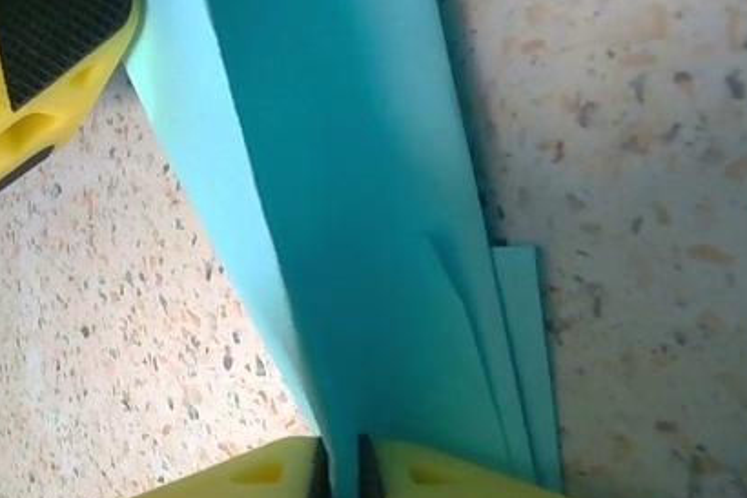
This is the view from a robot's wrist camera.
Query: Q: how far are the fingertips from the paper seen at (x=332, y=126)? Answer in a sentence.
Result: I'd put it at 45mm.
